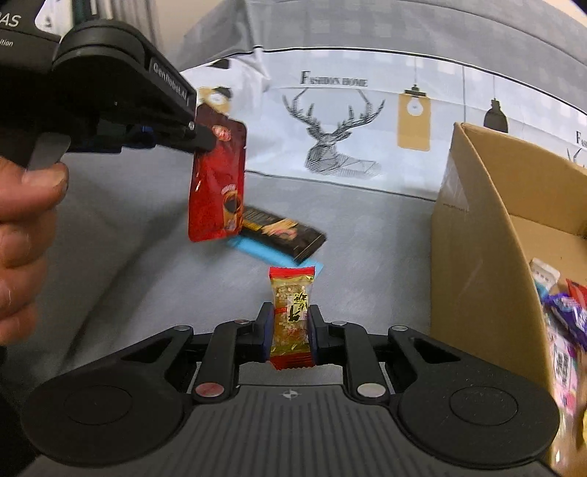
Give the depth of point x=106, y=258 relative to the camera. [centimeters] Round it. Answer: 23 cm or so.
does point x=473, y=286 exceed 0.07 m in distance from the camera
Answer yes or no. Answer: yes
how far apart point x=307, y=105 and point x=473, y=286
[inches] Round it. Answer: Roughly 17 in.
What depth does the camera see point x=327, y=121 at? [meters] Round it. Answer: Estimated at 0.47 m.
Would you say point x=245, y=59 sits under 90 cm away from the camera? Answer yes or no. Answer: yes
